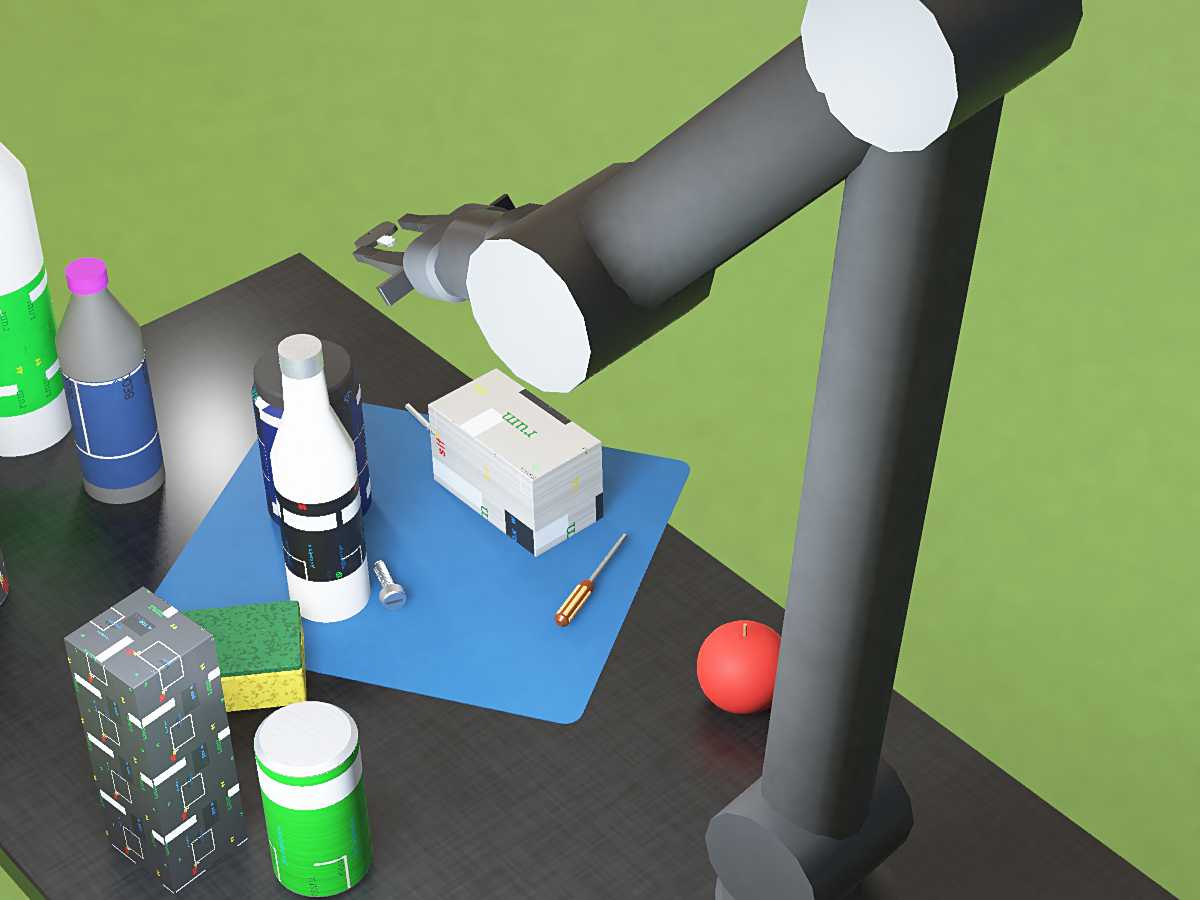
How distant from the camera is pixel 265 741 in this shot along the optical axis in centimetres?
155.5

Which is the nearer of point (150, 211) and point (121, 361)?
point (121, 361)

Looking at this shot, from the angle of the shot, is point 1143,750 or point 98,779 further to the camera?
point 1143,750

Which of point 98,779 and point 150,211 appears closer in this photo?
point 98,779

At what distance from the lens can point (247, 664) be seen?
172.5 cm

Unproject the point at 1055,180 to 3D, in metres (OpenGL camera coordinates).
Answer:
(0.635, 0.375, -3.430)

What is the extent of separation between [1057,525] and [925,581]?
0.615ft

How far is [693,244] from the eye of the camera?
47.66 inches

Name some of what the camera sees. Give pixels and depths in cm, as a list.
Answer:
- can [314,798]: 154.9 cm
- key [378,236]: 154.0 cm

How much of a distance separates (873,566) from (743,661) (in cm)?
38.5

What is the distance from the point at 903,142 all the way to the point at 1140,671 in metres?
1.67

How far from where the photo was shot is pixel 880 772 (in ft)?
4.97

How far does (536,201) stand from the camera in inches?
134.56

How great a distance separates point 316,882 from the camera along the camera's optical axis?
5.245 ft

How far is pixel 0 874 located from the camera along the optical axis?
248.6 centimetres

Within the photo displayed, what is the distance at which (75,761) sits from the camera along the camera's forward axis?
5.621 feet

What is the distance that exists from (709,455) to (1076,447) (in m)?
0.44

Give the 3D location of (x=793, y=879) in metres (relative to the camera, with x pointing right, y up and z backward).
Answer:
(0.116, -0.258, -1.478)
